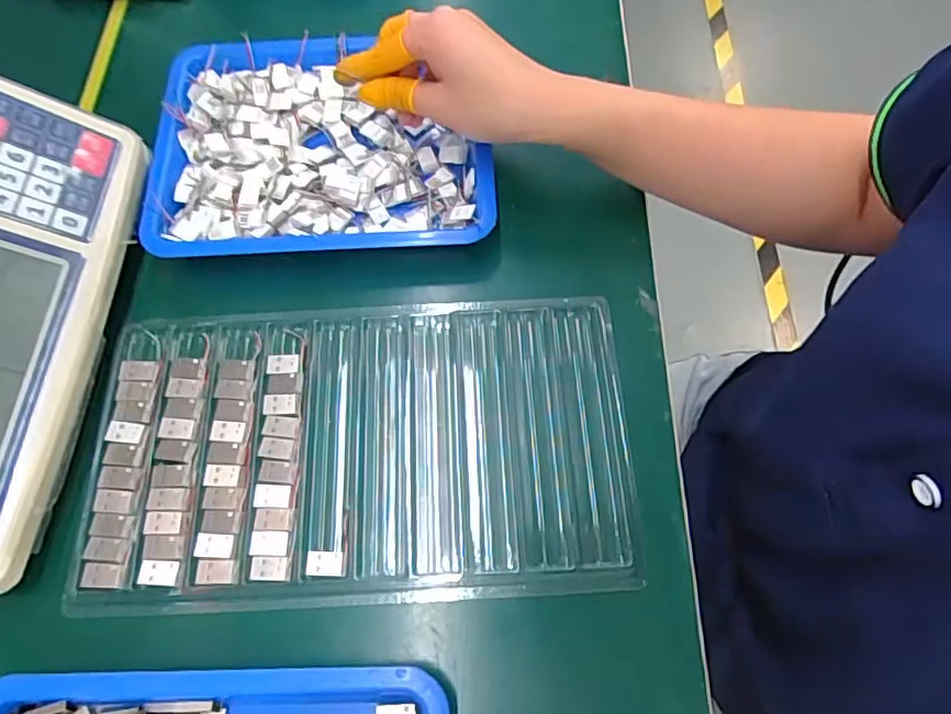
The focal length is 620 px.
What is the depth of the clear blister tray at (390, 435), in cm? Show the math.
Endpoints: (90, 473), (630, 439)
Actual span ≈ 29.8 cm
Apparent span = √((630 - 90)² + (473 - 439)²) = 541 px
Distance from the camera = focal length · actual span / apparent span = 620 · 29.8 / 541 = 34.2 cm
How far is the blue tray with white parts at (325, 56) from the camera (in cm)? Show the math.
Endpoints: (148, 172), (493, 156)
Actual span ≈ 22.7 cm
Apparent span = √((493 - 148)² + (172 - 156)²) = 345 px
Distance from the camera = focal length · actual span / apparent span = 620 · 22.7 / 345 = 40.8 cm
